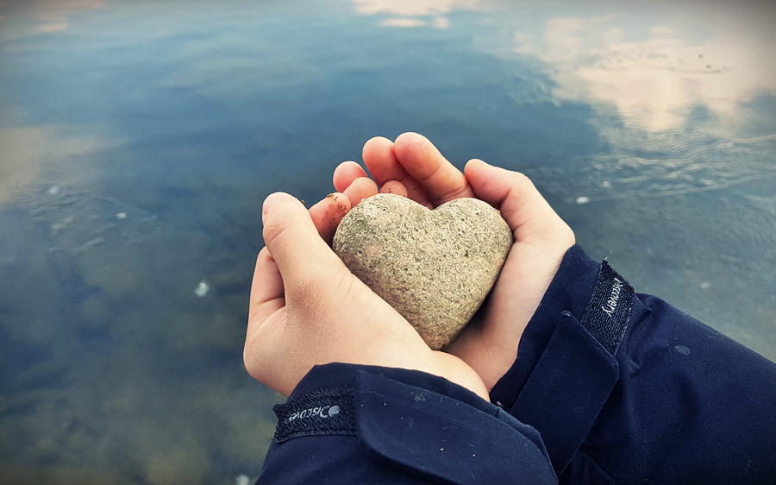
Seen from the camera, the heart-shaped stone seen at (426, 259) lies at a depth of 26 centimetres.
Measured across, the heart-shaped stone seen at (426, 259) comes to 7 centimetres.
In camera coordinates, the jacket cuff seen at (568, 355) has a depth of 24 centimetres.
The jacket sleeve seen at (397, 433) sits 19 centimetres from the camera.
